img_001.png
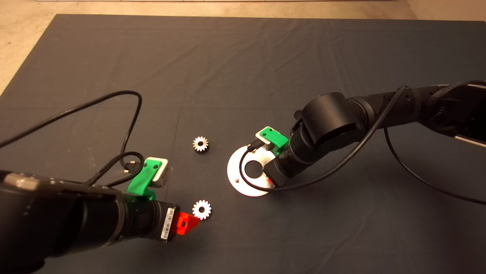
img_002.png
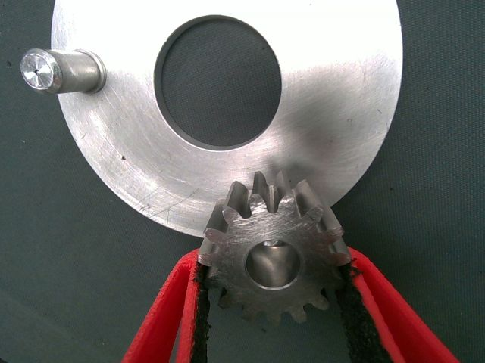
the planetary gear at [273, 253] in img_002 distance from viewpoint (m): 0.08
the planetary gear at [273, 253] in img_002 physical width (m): 0.04
